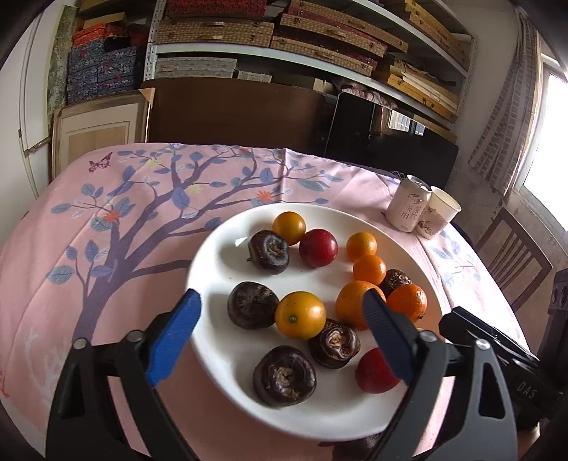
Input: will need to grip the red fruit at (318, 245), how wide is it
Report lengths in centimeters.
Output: About 4.0 cm, judging by the image.
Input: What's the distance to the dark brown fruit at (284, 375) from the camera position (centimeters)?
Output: I'd estimate 12.1 cm.
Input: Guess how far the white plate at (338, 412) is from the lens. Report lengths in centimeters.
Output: Estimated at 11.6 cm.
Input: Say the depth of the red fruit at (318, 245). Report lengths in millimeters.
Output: Roughly 216 mm.
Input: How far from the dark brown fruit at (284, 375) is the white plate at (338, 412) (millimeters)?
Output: I get 55 mm.
